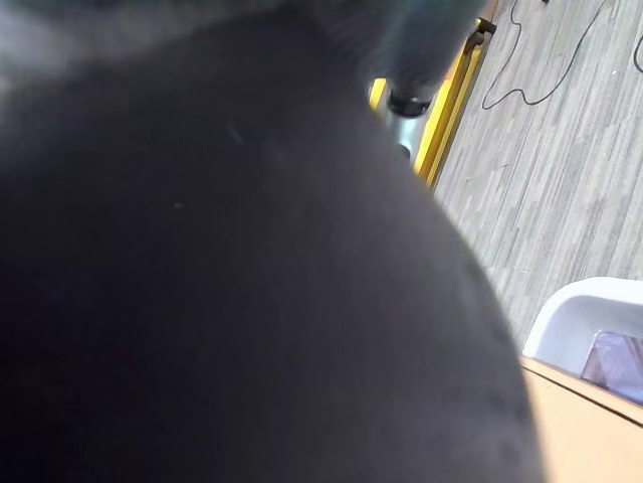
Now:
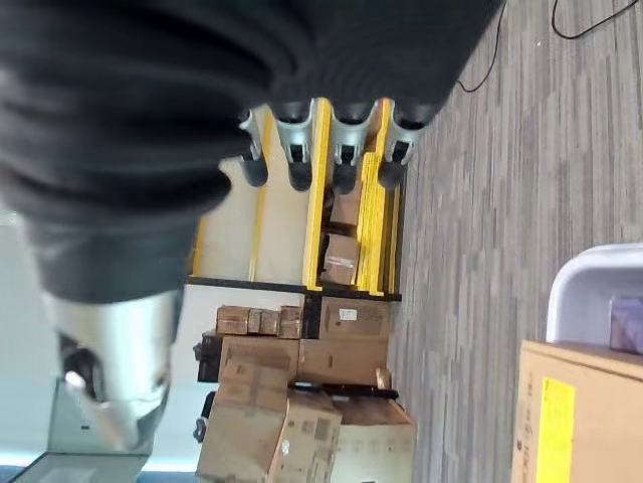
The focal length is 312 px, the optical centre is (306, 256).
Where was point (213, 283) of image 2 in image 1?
hidden
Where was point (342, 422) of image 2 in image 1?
hidden
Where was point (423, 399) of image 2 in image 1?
hidden
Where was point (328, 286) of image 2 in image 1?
hidden
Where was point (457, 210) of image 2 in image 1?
[479, 222]
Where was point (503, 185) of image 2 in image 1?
[533, 208]
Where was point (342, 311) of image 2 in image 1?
hidden
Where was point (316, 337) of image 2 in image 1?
hidden
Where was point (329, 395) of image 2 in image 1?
hidden
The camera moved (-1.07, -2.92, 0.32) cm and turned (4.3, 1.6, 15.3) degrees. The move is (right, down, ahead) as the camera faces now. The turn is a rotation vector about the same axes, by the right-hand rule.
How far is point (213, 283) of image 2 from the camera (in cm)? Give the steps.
Match in image 1: hidden, so can't triangulate
Estimated depth ≈ 181.4 cm
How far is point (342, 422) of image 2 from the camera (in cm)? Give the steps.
Match in image 1: hidden, so can't triangulate
Estimated depth ≈ 149.2 cm
